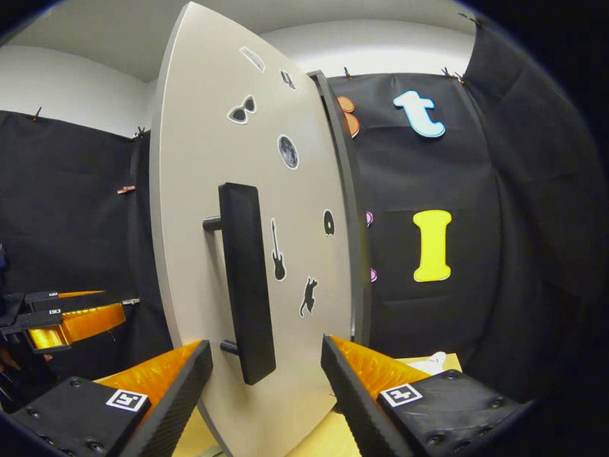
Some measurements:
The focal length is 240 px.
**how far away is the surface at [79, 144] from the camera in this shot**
961 millimeters.

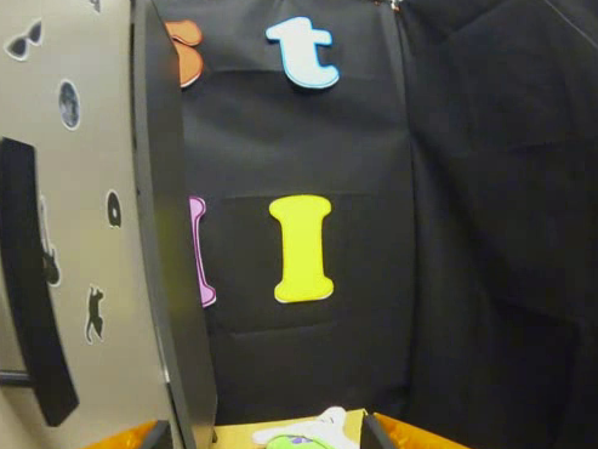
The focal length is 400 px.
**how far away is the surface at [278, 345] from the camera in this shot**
984 millimeters.

